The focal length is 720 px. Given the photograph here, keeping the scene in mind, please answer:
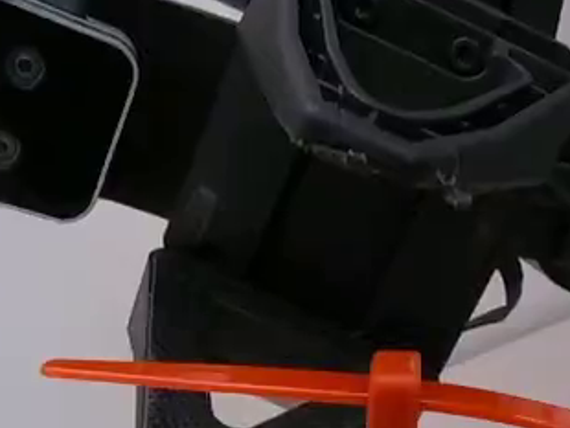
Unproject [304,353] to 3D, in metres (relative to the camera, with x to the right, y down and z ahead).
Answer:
(0.004, 0.029, 0.150)

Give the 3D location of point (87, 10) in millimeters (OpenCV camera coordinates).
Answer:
(-42, -44, 168)

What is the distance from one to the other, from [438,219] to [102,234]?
82.2 centimetres

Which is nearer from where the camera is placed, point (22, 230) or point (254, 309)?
point (254, 309)

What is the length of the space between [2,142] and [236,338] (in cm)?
6.7

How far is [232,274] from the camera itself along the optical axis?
0.162 meters

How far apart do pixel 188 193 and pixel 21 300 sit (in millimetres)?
696

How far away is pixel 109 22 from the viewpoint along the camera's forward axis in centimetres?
17.2

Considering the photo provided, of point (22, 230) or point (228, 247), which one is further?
point (22, 230)

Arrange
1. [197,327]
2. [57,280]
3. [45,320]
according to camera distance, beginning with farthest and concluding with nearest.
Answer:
[57,280], [45,320], [197,327]

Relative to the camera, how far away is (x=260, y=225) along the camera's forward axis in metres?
0.160

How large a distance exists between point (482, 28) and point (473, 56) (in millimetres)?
12

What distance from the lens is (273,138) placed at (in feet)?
0.513

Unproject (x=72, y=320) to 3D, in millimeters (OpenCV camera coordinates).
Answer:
(-243, 125, 872)

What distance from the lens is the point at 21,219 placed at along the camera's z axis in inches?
34.53

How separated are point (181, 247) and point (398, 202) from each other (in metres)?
0.049

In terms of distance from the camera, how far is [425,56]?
5.43 inches

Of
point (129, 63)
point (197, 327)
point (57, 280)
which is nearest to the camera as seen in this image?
point (197, 327)

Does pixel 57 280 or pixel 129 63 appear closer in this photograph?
pixel 129 63

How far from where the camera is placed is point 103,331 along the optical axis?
3.027 feet

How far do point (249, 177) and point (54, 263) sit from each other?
78.6 cm

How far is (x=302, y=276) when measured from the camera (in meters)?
0.164

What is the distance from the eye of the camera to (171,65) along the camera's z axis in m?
0.177
